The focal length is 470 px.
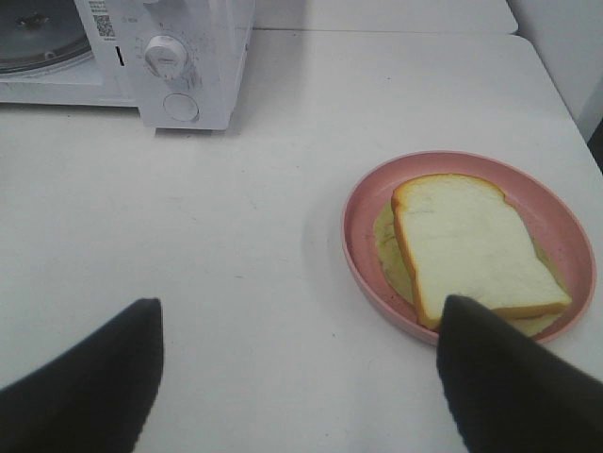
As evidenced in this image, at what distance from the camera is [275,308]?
39.4cm

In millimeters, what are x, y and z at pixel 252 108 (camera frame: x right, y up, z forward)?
(-60, 121, 572)

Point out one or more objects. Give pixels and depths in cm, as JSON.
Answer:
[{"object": "round pink plate", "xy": [358, 241], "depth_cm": 42.7}]

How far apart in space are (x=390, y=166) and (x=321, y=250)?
0.366ft

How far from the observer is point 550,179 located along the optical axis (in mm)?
494

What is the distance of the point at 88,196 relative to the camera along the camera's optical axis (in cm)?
47.8

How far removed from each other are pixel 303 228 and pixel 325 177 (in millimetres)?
72

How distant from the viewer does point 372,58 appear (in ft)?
2.110

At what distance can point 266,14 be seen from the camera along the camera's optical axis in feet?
2.365

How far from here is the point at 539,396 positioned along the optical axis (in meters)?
0.077

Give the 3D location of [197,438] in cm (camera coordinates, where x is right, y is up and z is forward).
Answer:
(-7.2, -15.9, 32.8)

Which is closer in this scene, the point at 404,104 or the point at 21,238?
the point at 21,238

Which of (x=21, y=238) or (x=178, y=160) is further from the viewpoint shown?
(x=178, y=160)

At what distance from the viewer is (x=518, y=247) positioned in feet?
1.230

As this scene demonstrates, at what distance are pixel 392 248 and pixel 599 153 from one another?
0.336 metres

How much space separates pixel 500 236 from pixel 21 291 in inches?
15.86

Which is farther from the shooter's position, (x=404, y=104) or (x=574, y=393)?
(x=404, y=104)

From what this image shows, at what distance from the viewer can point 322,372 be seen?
358 millimetres
